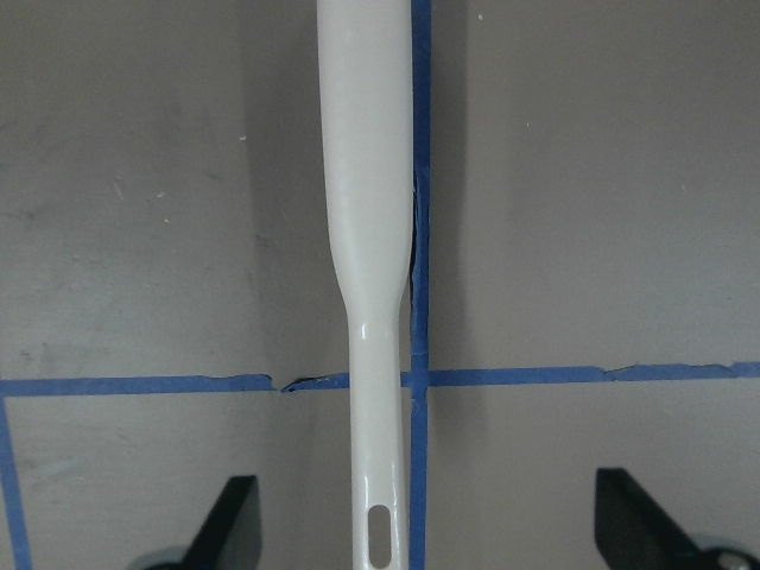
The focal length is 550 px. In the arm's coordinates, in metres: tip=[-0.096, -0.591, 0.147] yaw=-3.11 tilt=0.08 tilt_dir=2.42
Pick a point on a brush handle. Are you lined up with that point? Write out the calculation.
Brush handle: pixel (365, 35)
Where the gripper would land: (398, 382)
Gap right in the picture ≈ -0.011 m
Gap up in the picture ≈ 0.149 m
Picture right, in the arm's axes = (cos(yaw), sin(yaw)) = (cos(-3.11), sin(-3.11)) = (-1.000, -0.032)
Picture up, in the arm's axes = (-sin(yaw), cos(yaw)) = (0.032, -1.000)
Move = gap right * picture right + gap up * picture up = -0.011 * (-1.000, -0.032) + 0.149 * (0.032, -1.000) = (0.016, -0.149) m
New position = tip + move = (-0.096, -0.591) + (0.016, -0.149) = (-0.080, -0.740) m
Length of the move = sqrt(0.016^2 + (-0.149)^2) = 0.150 m
Lined up (within 0.02 m)? 0.150 >= 0.02, so no
